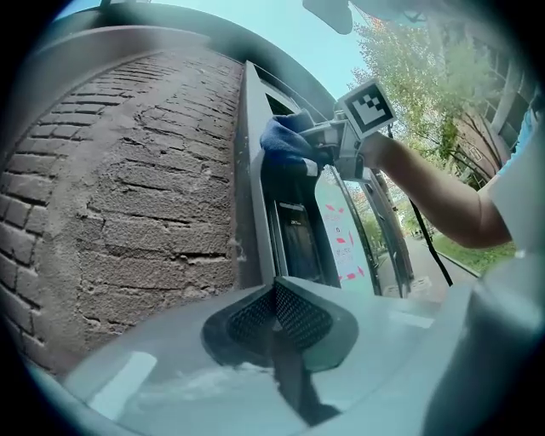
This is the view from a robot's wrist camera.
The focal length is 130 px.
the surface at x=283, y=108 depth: 103 centimeters
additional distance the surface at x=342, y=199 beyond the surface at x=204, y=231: 70 centimeters
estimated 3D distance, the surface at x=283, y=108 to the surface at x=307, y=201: 128 centimeters
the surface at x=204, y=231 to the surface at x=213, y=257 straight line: 6 centimeters
